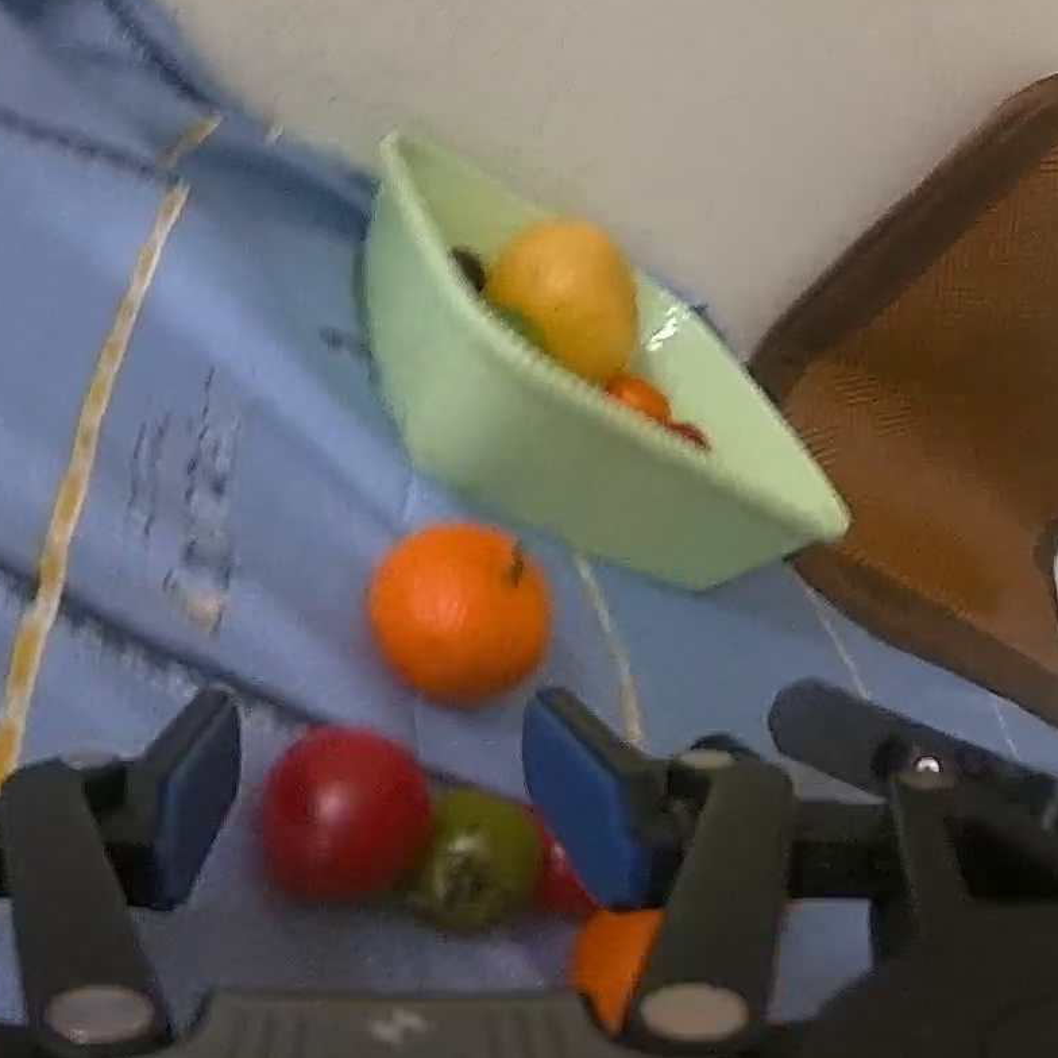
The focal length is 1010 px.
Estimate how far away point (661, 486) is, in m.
0.280
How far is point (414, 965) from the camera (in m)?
0.164
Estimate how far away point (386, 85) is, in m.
0.379
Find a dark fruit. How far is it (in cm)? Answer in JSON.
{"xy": [479, 871], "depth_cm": 16.3}
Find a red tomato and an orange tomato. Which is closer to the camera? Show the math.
Red tomato: at (344, 803), depth: about 15.4 cm
Orange tomato: at (456, 602), depth: about 20.5 cm
Compare the depths: 15.4 < 20.5
Closer: red tomato
